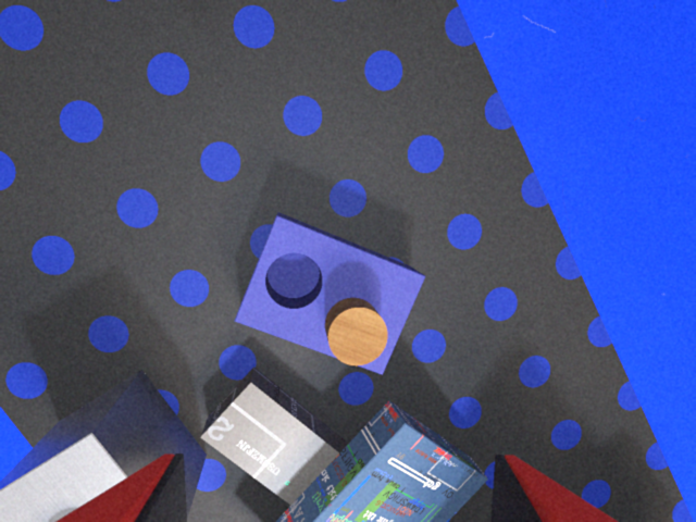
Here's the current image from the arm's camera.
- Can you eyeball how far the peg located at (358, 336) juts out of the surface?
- 2.1 cm
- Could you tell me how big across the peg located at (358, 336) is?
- 2.9 cm
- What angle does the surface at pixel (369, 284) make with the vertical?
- 90°
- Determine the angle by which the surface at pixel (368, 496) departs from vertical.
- 69°
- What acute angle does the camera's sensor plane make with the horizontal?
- 11°
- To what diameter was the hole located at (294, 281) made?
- 2.9 cm
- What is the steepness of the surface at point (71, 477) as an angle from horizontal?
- 0°
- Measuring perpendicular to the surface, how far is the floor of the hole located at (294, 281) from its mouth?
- 2.4 cm
